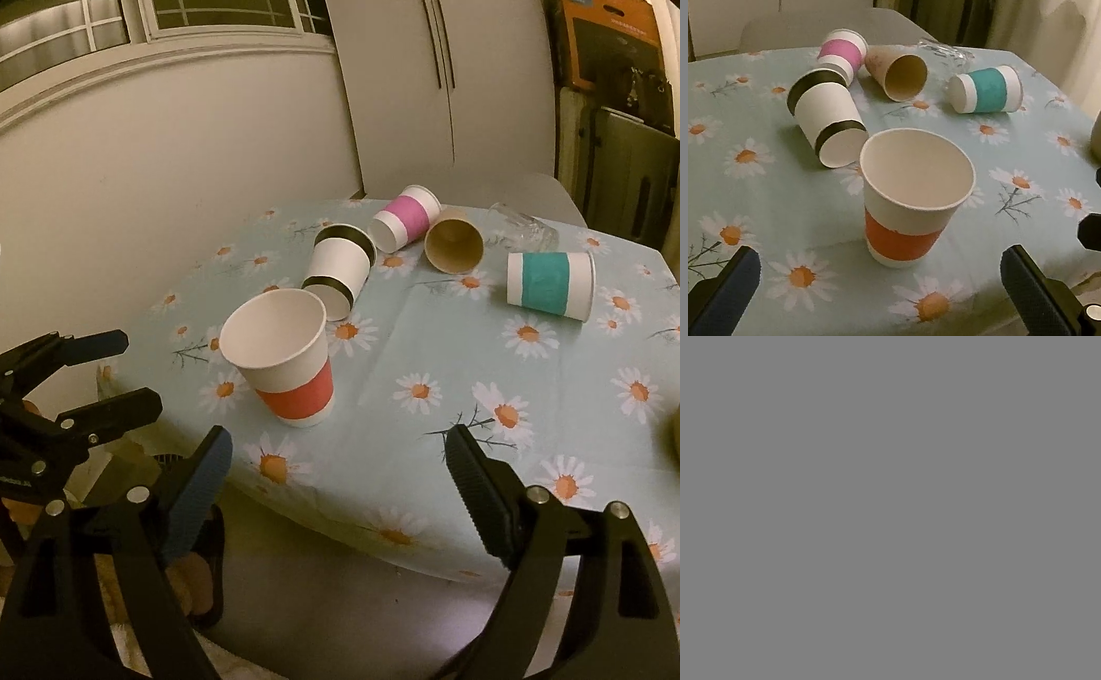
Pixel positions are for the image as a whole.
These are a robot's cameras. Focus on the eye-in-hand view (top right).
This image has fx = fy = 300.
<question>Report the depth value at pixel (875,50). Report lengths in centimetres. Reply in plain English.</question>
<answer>Depth: 42.8 cm.</answer>
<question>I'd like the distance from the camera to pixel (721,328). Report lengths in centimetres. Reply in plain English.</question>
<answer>It's about 7.2 cm away.</answer>
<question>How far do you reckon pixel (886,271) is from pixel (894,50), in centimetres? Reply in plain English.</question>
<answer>Straight line: 29.8 cm.</answer>
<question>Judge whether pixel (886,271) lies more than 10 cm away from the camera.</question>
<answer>yes</answer>
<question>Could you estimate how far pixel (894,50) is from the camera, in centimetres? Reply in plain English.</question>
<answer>Pixel (894,50) sits about 39.9 cm away.</answer>
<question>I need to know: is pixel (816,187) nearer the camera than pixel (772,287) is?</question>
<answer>no</answer>
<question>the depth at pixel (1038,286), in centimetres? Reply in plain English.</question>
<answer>Approximately 8.3 cm.</answer>
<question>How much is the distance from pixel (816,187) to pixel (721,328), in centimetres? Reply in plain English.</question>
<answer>It's about 21.4 cm.</answer>
